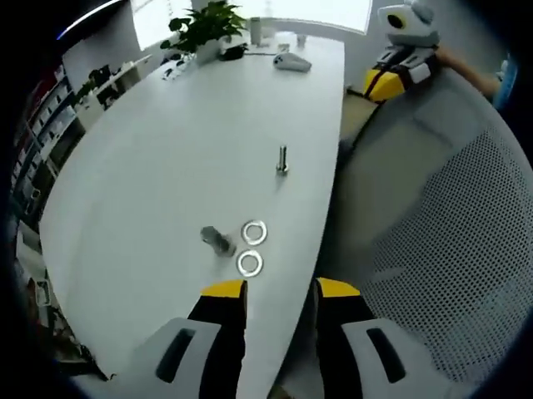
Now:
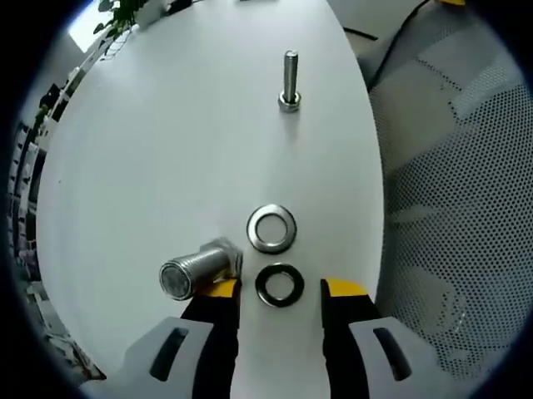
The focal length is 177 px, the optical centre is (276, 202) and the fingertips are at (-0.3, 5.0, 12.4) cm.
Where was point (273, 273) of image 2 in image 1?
[248, 255]
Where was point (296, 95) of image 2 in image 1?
[285, 166]
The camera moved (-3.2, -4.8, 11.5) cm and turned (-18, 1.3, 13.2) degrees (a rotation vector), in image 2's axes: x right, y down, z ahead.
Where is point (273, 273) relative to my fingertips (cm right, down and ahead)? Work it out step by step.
In image 1: (248, 255)
Lens distortion: small
Corrected for the turn = (248, 255) rotated by (18, -1.3, -13.2) degrees = (251, 204)
Disparity in y = 204 - 273 = -69 px
Pixels from centre = 204 - 202 = 2 px
Depth = (focal length * move down - pixels from centre * move ahead) / disparity = (177 * (-4.8) - 2 * 11.5) / (-69) = (-849.6 - 23) / (-69) = -872.6 / (-69) = 12.6 cm
Right of the camera ~ -0.3 cm
Down from the camera ~ 5.4 cm
Offset = (right, down, depth) - fingertips = (-0.3, 5.4, 12.6) - (-0.3, 5.0, 12.4) = (0.0, 0.4, 0.2) cm
Would the fingertips close on that exact spot? yes
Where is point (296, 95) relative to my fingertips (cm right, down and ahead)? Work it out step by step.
In image 1: (285, 166)
Lens distortion: significant, but it mostly cancels in the depth
Corrected for the turn = (285, 166) rotated by (18, -1.3, -13.2) degrees = (265, 102)
Disparity in x = 265 - 296 = -31 px
Pixels from centre = 265 - 276 = -11 px
Depth = (focal length * move right - pixels from centre * move ahead) / disparity = (177 * (-3.2) - (-11) * 11.5) / (-31) = (-566.4 - (-126.5)) / (-31) = -439.9 / (-31) = 14.2 cm
Right of the camera ~ 1.8 cm
Down from the camera ~ -10.0 cm
Offset = (right, down, depth) - fingertips = (1.8, -10.0, 14.2) - (-0.3, 5.0, 12.4) = (2.1, -15.0, 1.8) cm
Would the fingertips close on that exact spot? no
